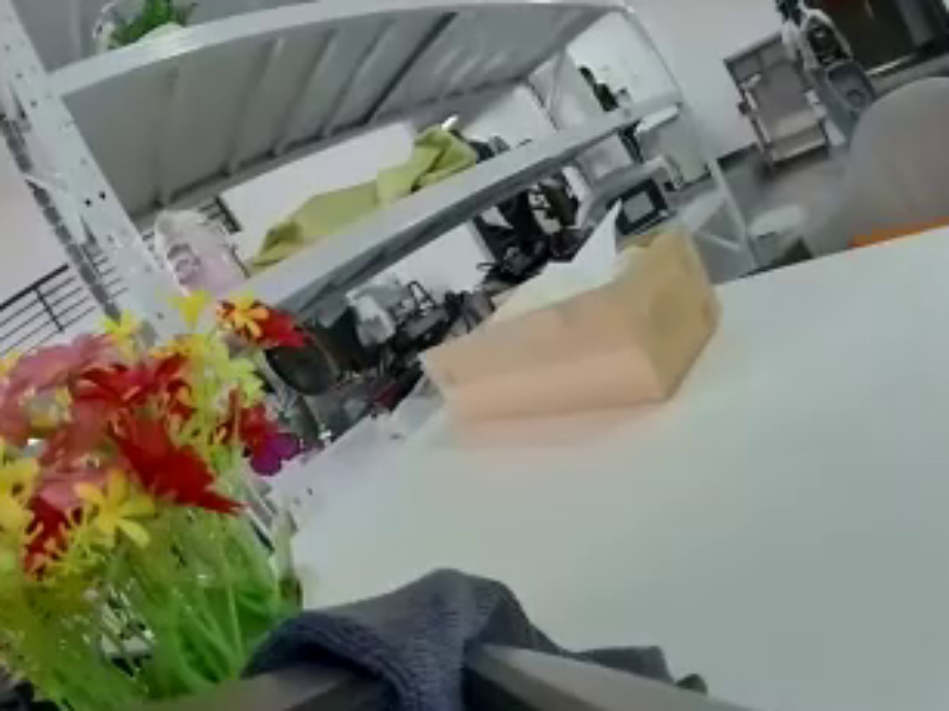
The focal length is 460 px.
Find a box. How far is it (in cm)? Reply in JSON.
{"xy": [607, 347], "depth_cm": 27.8}
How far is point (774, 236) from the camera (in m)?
1.494
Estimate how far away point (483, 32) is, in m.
1.136
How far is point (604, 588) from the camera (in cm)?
18.8
